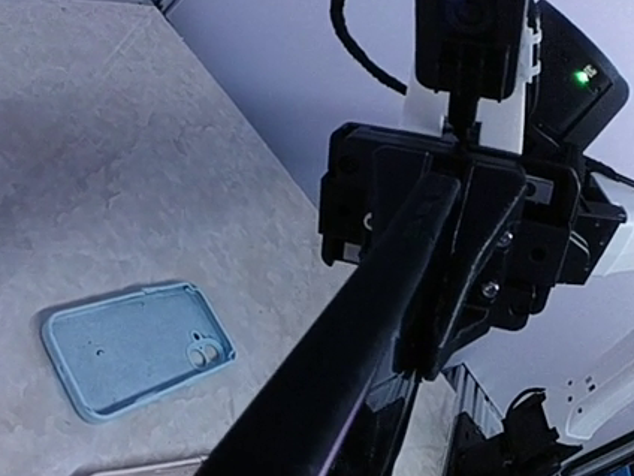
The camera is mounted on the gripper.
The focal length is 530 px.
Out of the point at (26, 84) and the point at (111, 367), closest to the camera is the point at (111, 367).
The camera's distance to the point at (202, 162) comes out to 55.4 cm.
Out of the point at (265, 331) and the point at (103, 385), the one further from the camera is the point at (265, 331).
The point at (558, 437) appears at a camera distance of 50.2 cm.
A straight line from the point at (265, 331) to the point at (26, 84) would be 31.2 cm long.
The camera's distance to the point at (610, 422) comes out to 73.7 cm.
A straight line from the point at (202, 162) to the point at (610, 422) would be 73.6 cm long.
